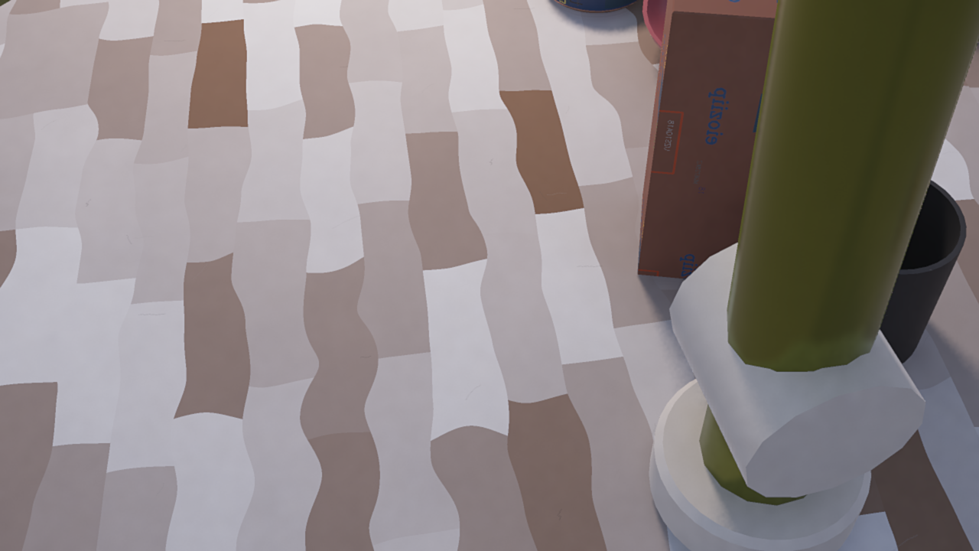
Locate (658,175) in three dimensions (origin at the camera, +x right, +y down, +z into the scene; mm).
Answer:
(93, -55, 612)

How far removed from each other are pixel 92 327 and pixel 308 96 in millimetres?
232

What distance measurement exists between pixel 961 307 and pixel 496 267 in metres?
0.276

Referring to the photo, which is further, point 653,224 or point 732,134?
point 653,224

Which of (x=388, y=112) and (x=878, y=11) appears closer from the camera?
(x=878, y=11)

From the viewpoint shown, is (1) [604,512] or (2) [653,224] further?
(2) [653,224]

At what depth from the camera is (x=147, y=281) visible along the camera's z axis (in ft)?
2.227

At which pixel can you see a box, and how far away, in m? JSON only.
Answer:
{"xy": [702, 131], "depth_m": 0.584}

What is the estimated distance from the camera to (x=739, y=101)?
56.5 centimetres

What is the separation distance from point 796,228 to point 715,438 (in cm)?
16.1

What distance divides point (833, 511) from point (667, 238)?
188mm

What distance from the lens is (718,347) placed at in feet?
1.585

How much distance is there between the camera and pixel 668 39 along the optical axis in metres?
0.543

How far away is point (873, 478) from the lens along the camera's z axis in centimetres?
58.3

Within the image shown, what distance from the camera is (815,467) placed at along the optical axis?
484mm

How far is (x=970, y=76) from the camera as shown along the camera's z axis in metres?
0.794

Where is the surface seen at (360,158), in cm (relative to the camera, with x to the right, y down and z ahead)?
(-8.7, -7.9, 74.7)

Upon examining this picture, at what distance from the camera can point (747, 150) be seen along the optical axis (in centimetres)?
58.9
